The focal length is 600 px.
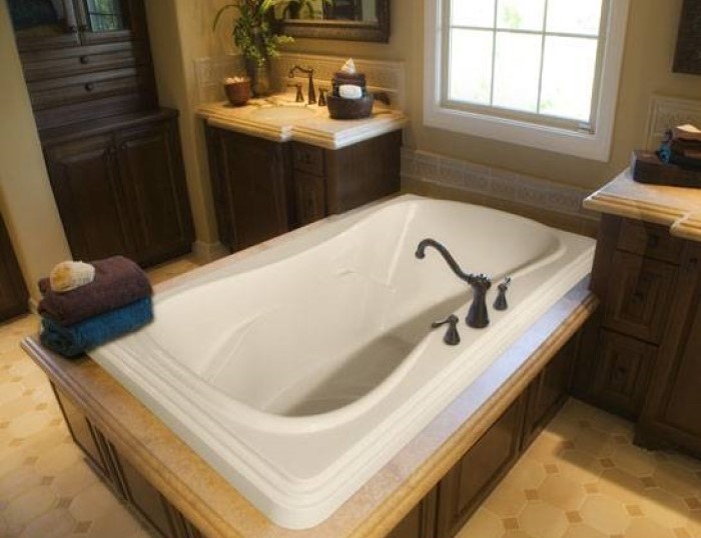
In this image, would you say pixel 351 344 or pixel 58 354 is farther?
pixel 351 344

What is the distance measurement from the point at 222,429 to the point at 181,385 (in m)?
0.20

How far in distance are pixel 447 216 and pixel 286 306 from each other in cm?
84

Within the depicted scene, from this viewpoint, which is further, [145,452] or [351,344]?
[351,344]

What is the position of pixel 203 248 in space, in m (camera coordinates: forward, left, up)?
(3.49, 0.86, 0.12)

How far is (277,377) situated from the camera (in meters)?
2.11

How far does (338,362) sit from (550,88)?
1.40 metres

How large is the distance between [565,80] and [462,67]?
48cm

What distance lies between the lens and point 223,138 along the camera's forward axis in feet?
10.1

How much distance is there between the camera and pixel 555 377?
2.03 metres

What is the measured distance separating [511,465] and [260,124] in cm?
183

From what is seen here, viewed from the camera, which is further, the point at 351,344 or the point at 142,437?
the point at 351,344

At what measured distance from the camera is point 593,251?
7.08ft

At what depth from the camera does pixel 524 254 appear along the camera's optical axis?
7.68 feet

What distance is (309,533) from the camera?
46.1 inches

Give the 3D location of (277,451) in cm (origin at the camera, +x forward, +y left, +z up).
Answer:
(130, 16, -40)

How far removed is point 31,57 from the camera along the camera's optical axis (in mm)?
2723

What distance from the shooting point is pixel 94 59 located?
2.93m

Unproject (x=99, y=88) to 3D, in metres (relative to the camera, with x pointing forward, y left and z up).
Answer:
(3.01, 1.27, 0.91)

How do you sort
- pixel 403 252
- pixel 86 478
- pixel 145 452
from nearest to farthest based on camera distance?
1. pixel 145 452
2. pixel 86 478
3. pixel 403 252

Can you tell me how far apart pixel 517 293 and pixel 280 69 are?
2066 mm

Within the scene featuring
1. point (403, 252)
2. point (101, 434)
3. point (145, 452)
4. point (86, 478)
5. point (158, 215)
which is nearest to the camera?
point (145, 452)

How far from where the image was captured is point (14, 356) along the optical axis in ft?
8.86
